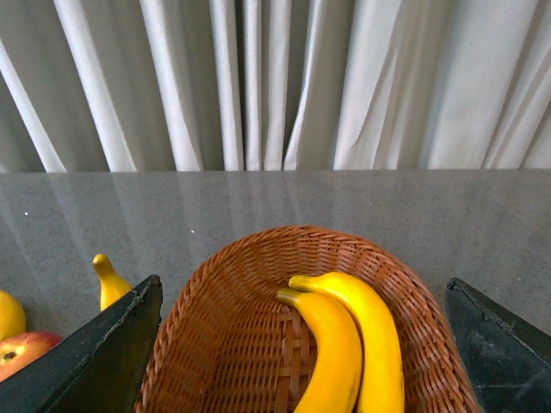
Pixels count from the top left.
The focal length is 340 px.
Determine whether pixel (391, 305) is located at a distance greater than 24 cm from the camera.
Yes.
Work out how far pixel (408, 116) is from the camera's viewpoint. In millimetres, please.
I'd say 620 mm.
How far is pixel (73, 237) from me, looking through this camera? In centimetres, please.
Looks like 50.8 cm.
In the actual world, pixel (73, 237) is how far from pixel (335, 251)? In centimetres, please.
About 38.7 cm, straight-line.
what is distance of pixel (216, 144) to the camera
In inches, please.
Approximately 27.0 in.
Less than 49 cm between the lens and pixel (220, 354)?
Yes.
